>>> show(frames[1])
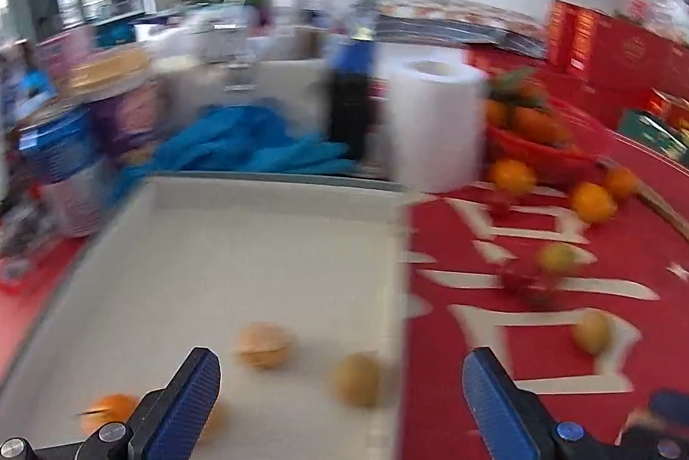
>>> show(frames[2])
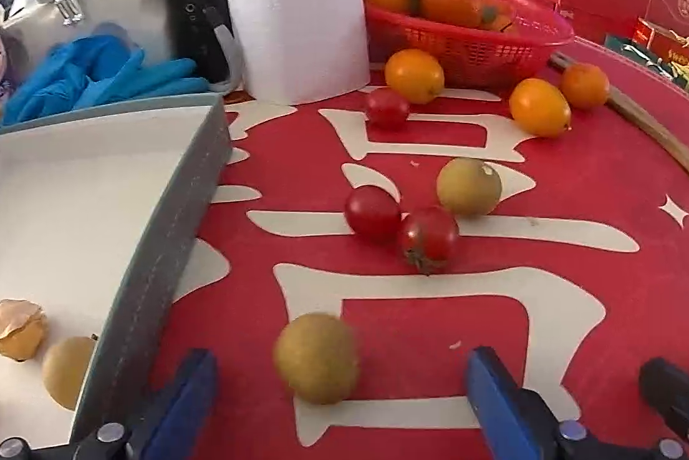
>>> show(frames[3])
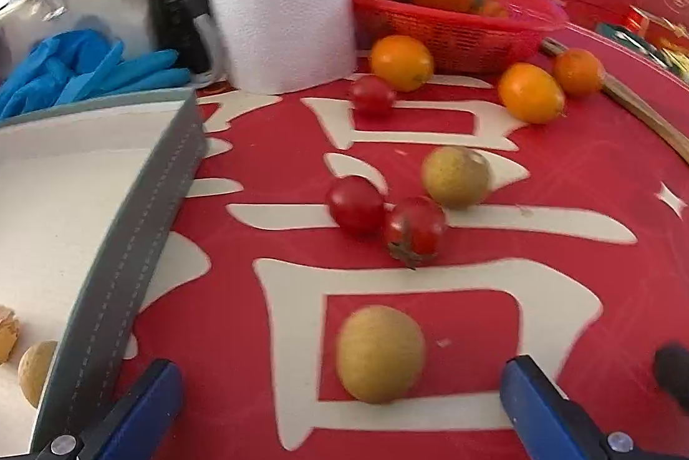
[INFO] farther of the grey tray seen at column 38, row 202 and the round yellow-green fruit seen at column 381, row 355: the grey tray
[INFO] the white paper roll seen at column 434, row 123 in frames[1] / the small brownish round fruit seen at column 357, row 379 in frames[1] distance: 20 cm
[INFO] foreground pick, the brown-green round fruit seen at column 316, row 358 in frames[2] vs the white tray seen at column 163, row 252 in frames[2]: the brown-green round fruit
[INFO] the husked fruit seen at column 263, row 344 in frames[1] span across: 3 cm
